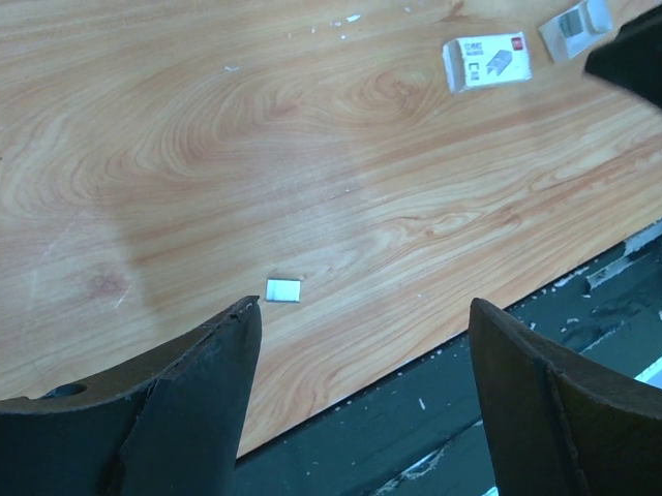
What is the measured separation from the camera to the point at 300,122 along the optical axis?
0.253m

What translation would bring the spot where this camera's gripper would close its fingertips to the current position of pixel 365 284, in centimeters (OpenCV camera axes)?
(1.0, 0.4, 12.5)

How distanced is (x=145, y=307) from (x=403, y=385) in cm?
16.2

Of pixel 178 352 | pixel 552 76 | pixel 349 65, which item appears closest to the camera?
pixel 178 352

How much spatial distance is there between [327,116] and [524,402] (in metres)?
0.202

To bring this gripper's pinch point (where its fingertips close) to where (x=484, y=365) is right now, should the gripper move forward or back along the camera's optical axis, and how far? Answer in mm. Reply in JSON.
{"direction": "back", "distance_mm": 24}

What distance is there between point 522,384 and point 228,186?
0.611ft

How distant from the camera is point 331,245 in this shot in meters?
0.264

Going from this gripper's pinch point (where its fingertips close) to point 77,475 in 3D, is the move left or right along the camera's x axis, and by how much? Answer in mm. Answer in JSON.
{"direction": "left", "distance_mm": 43}

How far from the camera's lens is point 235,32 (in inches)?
9.35

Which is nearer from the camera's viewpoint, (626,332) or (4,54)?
(4,54)

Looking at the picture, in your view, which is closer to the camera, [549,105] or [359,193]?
[359,193]

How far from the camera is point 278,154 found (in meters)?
0.250

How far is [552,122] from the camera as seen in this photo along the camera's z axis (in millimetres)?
320

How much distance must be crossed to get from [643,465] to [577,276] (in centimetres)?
32.5

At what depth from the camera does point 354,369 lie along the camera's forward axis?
0.274m

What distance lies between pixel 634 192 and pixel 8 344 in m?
0.438

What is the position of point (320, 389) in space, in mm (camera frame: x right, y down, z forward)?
(-6, 84, 267)

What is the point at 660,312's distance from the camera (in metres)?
0.371

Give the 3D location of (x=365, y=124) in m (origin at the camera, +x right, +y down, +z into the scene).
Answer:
(0.021, -0.074, 0.267)

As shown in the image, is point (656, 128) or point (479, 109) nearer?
point (479, 109)

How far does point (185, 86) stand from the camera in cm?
23.1

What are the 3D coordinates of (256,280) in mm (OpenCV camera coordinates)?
(-41, 18, 250)

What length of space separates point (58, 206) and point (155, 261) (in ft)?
0.159

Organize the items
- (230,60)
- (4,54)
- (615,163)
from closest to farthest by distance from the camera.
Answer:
(4,54), (230,60), (615,163)

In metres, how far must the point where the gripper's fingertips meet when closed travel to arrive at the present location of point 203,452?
0.068

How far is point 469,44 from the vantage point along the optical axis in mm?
268
